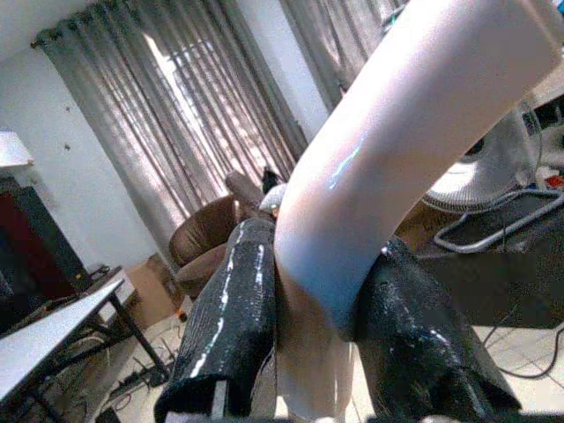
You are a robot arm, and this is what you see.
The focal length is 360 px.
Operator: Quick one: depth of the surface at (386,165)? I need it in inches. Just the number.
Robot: 2.4
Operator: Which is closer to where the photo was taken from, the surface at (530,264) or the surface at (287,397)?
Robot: surface at (287,397)
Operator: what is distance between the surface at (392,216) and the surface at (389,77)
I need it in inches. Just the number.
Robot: 1.0
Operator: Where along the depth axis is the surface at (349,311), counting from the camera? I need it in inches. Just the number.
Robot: 2.9
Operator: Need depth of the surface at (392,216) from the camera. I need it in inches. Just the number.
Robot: 2.6
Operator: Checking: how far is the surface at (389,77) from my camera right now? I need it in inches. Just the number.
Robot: 2.4
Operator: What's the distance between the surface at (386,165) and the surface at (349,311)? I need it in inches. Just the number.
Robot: 1.2
